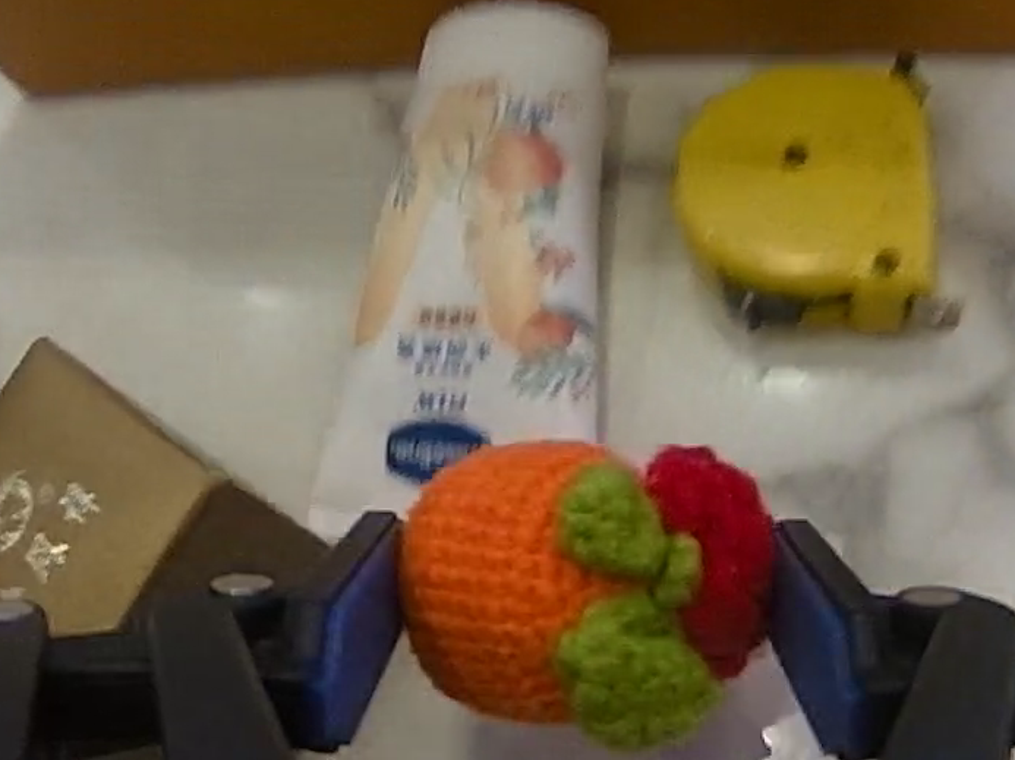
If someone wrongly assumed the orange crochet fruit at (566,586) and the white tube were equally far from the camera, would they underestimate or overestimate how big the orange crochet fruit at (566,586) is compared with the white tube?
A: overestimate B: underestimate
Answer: A
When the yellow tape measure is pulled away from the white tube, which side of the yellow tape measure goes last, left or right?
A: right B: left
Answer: B
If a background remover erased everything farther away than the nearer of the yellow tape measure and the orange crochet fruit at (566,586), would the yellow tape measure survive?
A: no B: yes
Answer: A
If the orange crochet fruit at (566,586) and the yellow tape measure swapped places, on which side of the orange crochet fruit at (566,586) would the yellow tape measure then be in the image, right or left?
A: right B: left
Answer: B
